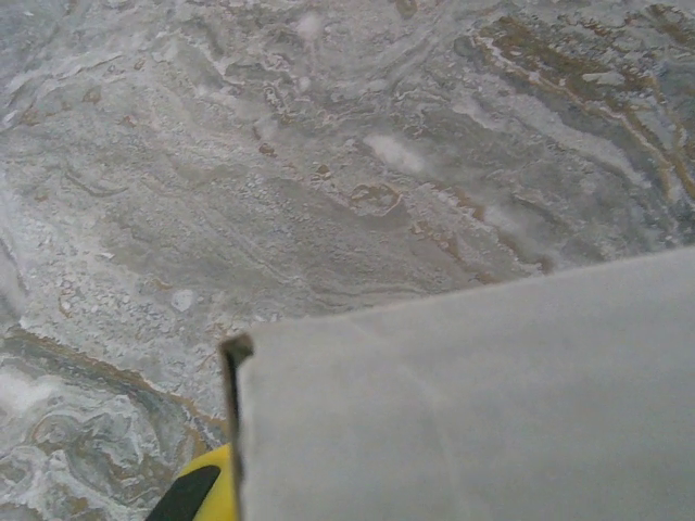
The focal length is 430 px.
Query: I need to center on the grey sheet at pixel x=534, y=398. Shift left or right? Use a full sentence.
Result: Relative to the gripper, the grey sheet at pixel x=534, y=398 is on the right.
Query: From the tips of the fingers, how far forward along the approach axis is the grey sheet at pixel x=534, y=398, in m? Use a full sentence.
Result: The forward offset of the grey sheet at pixel x=534, y=398 from the gripper's fingertips along the gripper's pointing direction is 0.04 m.
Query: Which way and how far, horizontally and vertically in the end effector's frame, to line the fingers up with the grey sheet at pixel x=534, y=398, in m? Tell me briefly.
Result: Move the gripper 0.06 m right and 0.03 m down.
